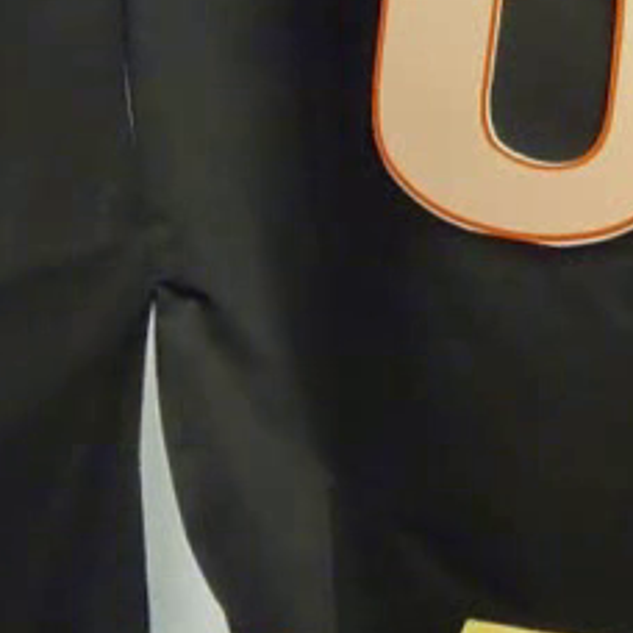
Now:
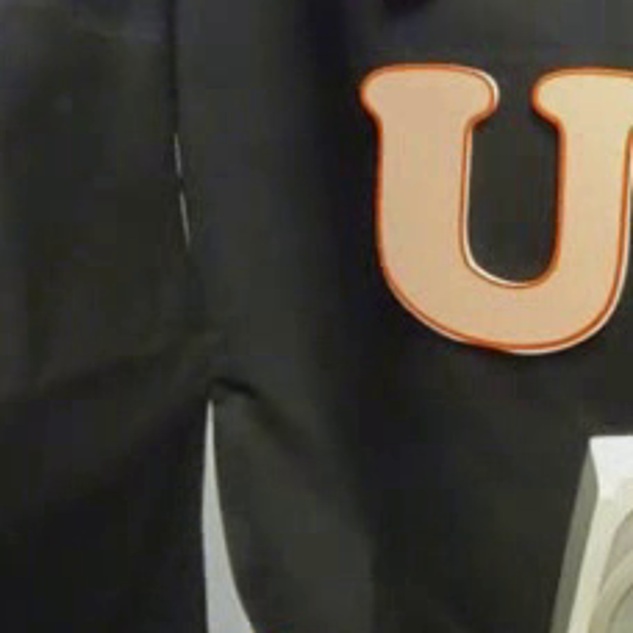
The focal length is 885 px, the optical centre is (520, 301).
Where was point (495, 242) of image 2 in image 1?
[526, 116]
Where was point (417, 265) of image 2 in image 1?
[424, 141]
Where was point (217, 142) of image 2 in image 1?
[174, 2]
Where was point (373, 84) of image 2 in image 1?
out of view
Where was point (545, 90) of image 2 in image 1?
out of view
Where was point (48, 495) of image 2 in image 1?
out of view
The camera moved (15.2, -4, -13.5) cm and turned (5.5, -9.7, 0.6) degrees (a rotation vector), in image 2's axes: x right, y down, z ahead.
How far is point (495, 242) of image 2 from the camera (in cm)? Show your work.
Match in image 1: (526, 116)
Lens distortion: too large to triangulate
Depth by eye ≈ 87.5 cm
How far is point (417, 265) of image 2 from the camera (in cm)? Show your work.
Match in image 1: (424, 141)
Lens distortion: too large to triangulate
Depth by eye ≈ 92.5 cm
